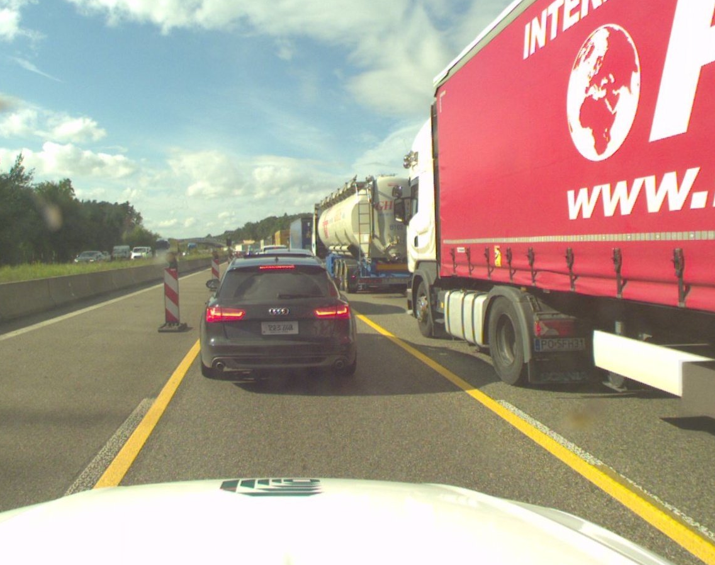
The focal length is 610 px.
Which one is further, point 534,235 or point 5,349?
point 5,349

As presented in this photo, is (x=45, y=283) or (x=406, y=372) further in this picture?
(x=45, y=283)

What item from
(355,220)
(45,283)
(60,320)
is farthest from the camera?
(355,220)

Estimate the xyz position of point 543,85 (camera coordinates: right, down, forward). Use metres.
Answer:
(1.68, -1.81, 5.91)

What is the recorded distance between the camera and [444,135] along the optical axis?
8875 millimetres

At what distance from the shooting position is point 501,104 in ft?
22.6

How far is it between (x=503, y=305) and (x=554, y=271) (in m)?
1.41

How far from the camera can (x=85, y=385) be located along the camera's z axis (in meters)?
6.64

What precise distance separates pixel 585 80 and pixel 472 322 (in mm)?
3744

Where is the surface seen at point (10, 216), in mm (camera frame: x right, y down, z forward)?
(-37312, -6862, 60315)

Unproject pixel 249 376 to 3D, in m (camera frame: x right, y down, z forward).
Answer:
(-1.15, 0.97, 6.34)

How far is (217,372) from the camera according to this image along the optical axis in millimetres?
6556

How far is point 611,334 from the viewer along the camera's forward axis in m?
6.44

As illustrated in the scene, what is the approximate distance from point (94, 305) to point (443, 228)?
1158cm

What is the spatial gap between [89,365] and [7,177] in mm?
75574

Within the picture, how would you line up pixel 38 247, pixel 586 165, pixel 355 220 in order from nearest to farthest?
pixel 586 165, pixel 355 220, pixel 38 247

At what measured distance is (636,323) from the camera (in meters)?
5.47

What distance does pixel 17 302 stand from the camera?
13981mm

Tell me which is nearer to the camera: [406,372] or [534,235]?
[534,235]

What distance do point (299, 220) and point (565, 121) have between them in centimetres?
4352

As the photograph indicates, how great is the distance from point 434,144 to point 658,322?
4.98m

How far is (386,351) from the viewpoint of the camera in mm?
9280

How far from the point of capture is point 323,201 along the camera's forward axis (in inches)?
1143
